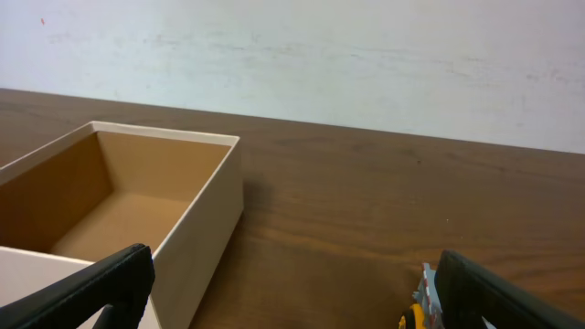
The spot at x=217, y=122 has a depth from the camera of 605 mm.
The spot at x=532, y=194 sits 427 mm from the camera.
The camera is separated from the spot at x=100, y=117 by 609 mm.
The spot at x=85, y=96 is at a depth of 700 mm.
